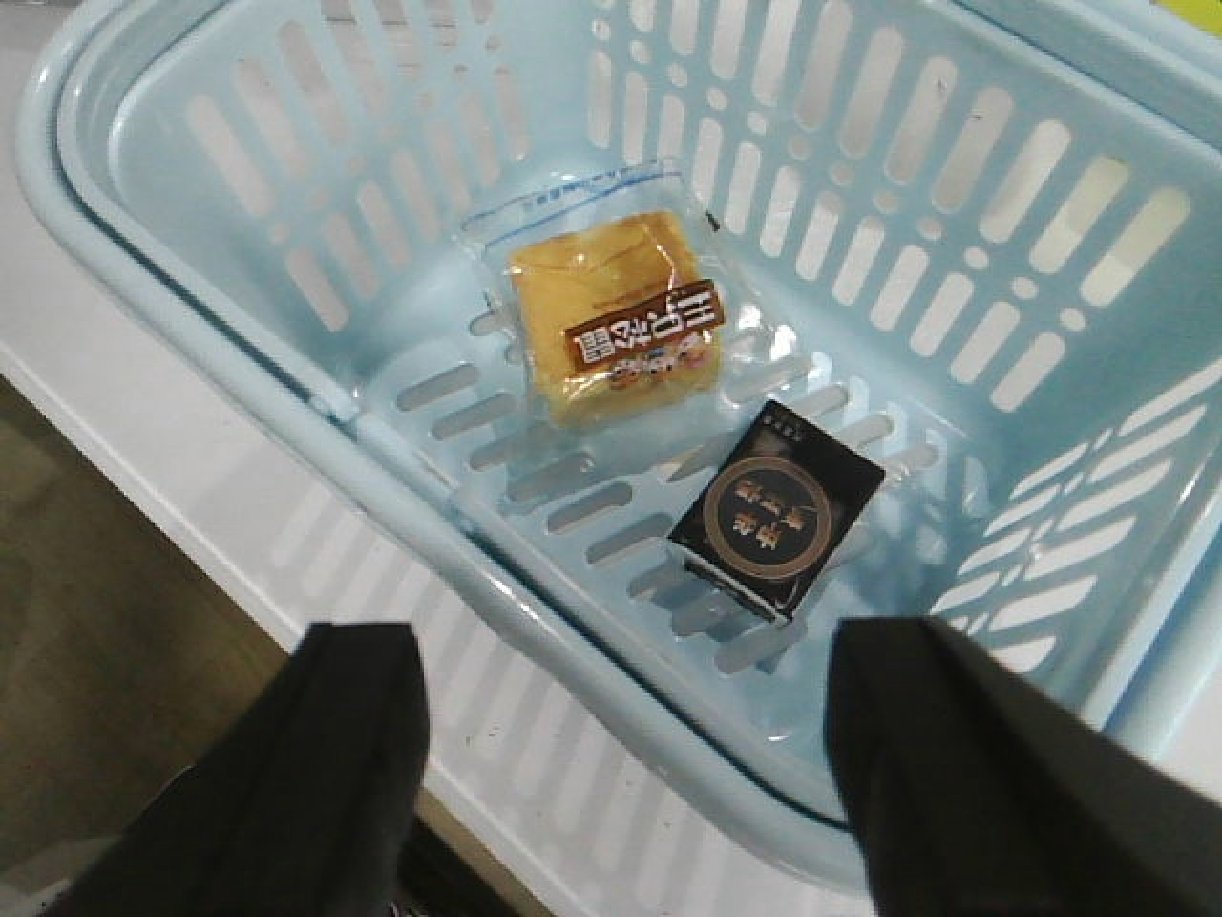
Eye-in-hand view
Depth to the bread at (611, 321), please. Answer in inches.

roughly 14.5 in

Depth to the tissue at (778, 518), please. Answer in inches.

roughly 14.1 in

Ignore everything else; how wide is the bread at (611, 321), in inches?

roughly 3.0 in

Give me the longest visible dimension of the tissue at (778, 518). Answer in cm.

roughly 7.4 cm

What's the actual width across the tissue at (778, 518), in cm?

roughly 5.3 cm

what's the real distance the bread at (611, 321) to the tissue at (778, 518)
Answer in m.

roughly 0.100 m

